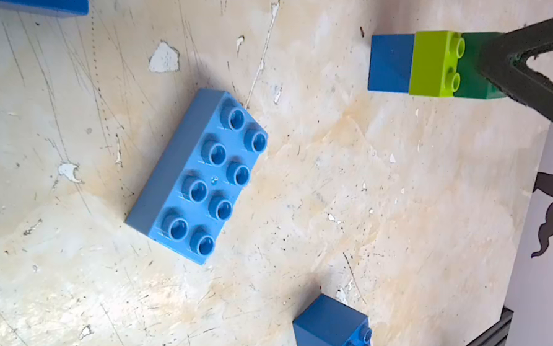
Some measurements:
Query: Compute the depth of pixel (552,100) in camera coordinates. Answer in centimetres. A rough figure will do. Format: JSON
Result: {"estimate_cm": 20}
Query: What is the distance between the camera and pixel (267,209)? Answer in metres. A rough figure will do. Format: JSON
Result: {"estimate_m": 0.23}
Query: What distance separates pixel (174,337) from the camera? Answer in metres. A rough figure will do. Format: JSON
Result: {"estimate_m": 0.20}
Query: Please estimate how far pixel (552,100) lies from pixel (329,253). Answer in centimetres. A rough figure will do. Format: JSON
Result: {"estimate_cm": 15}
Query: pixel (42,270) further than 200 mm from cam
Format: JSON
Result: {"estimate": false}
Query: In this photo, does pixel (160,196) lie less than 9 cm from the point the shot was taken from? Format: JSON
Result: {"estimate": false}
